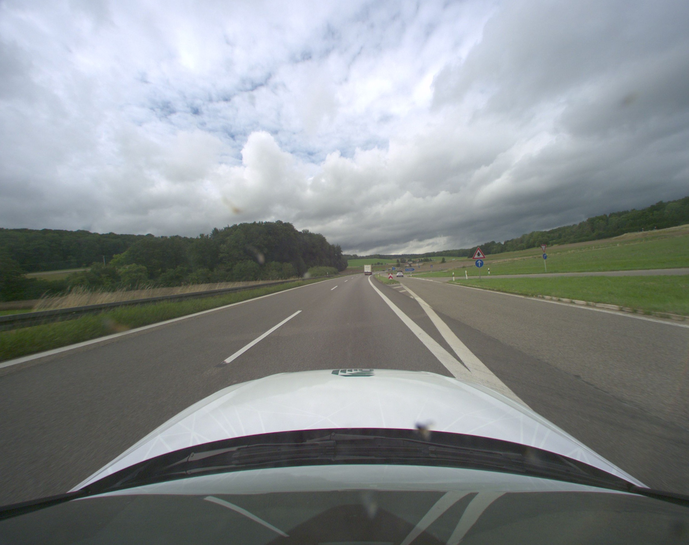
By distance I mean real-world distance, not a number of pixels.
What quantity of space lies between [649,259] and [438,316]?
114 feet

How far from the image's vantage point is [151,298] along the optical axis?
885cm

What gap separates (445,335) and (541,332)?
226cm

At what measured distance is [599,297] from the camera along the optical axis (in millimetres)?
9718

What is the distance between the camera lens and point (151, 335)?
21.2 ft

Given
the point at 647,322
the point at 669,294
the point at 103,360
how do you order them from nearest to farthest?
the point at 103,360 < the point at 647,322 < the point at 669,294

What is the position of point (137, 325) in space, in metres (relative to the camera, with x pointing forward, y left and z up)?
(7.59, 6.25, -1.59)

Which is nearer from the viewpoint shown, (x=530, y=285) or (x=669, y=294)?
(x=669, y=294)

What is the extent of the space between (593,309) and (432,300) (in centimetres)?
581

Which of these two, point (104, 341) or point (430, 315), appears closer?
point (104, 341)

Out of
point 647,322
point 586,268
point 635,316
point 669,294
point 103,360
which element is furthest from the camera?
point 586,268

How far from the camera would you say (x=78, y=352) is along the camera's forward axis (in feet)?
17.0

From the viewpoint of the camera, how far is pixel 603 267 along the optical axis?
26.3m

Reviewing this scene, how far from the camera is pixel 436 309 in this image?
9.89 meters

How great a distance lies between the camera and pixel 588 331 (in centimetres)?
598

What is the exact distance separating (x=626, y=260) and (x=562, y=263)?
8.46m

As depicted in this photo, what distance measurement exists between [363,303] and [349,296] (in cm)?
406

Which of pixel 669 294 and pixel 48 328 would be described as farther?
pixel 669 294

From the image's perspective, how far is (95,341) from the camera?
6.06 meters

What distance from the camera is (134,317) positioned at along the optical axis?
7585 mm

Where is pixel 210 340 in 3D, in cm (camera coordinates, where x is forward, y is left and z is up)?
(596, 320, -158)

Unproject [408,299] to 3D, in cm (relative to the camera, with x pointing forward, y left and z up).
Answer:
(1358, -313, -149)

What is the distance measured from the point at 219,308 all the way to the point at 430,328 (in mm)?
9269
